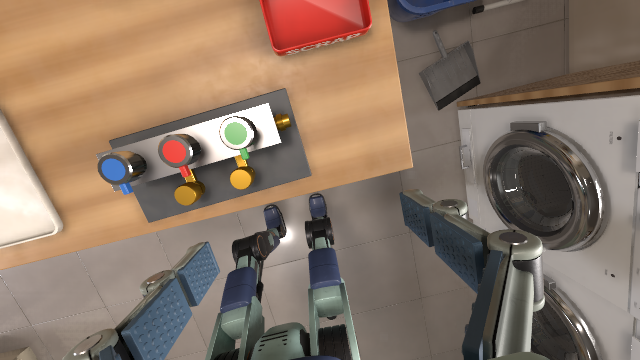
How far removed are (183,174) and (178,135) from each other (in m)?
0.05

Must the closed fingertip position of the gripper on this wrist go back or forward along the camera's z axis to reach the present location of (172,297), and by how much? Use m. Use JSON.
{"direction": "back", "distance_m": 0.044}

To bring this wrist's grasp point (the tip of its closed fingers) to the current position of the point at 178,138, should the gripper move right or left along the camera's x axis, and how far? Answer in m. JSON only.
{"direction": "left", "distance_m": 0.165}

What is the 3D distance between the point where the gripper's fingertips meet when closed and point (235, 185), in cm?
24.7

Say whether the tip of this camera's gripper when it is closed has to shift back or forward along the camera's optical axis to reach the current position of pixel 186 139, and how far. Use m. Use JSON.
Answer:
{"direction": "forward", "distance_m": 0.139}

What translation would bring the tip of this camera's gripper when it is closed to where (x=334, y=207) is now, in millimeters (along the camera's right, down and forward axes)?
(88, 114, 1182)

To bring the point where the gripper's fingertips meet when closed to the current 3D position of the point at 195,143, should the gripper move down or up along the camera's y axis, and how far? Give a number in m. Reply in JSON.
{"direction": "up", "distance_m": 0.084}

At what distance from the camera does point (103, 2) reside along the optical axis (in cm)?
36.0

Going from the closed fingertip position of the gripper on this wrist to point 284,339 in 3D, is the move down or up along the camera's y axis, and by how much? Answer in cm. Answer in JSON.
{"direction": "down", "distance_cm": 30.2}

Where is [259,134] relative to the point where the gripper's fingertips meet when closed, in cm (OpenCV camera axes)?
(-7.6, -10.0, 17.6)

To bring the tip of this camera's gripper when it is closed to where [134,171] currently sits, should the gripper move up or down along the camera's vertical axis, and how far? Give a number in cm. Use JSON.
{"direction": "up", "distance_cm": 4.8}

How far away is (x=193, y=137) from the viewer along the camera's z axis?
0.33 m

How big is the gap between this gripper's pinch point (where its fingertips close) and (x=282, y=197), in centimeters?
28.0

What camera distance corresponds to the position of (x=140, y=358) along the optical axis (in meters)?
0.10

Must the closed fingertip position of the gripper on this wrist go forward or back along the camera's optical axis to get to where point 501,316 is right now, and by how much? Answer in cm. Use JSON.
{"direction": "back", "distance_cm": 10.1}

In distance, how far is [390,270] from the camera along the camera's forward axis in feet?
4.77

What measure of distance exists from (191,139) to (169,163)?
40 mm

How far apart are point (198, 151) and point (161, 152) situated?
4.1cm

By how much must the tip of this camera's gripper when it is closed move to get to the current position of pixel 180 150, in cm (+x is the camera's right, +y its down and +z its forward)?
(-16.5, -7.3, 13.8)

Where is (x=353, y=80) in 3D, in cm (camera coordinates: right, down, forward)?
(5.5, -16.2, 40.0)
